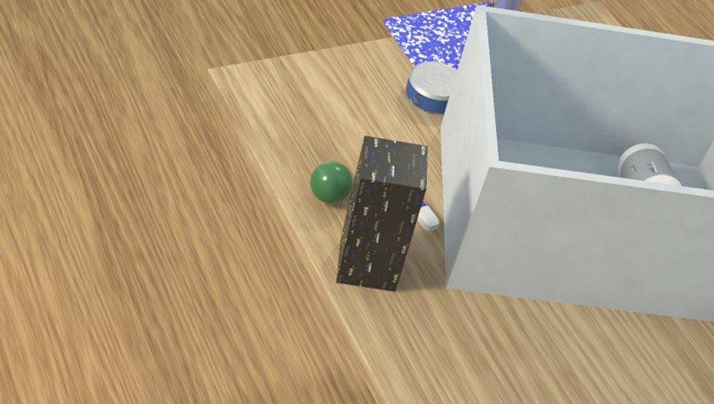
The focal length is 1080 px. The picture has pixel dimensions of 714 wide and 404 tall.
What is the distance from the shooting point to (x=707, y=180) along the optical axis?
5.099 feet

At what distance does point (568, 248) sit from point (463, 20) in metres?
0.58

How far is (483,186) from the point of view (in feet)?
4.01

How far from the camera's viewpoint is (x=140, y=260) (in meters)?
2.11

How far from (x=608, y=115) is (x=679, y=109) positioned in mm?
99

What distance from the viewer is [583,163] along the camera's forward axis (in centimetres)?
155.6

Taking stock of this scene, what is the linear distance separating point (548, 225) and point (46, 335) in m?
1.08

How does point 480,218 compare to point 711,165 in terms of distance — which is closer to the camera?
point 480,218

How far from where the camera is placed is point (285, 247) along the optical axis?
86.45 inches

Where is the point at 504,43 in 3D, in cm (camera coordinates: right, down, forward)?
(19.7, -21.2, 143.6)

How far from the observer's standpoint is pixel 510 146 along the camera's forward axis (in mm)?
1556

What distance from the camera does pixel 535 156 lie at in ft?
5.08

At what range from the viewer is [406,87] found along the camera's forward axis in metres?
1.60

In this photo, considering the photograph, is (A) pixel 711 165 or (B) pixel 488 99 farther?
(A) pixel 711 165

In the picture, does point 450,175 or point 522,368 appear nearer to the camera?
point 522,368

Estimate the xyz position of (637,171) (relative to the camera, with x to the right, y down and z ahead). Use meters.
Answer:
(0.381, -0.042, 1.461)

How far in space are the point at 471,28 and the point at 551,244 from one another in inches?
12.67
